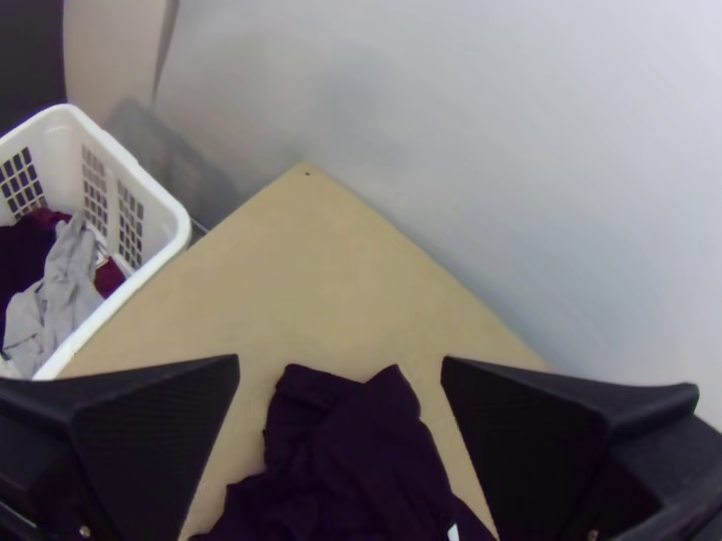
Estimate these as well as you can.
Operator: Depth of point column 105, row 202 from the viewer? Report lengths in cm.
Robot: That's 47.6cm.
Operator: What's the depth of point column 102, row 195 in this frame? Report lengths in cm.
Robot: Close to 46.7cm.
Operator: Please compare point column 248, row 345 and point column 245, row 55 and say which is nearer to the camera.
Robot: Pretty sure it's point column 248, row 345.
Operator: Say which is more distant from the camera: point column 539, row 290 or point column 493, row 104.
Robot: Point column 539, row 290, by depth.
